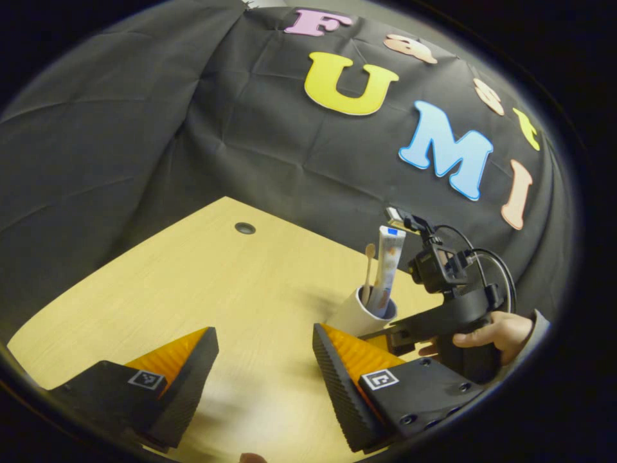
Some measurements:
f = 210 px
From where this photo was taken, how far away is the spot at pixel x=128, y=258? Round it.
27 cm or so.
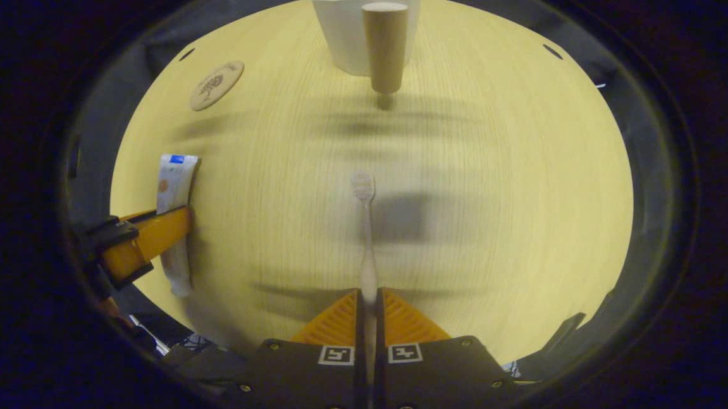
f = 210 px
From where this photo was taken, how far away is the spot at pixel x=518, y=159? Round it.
14 cm or so.
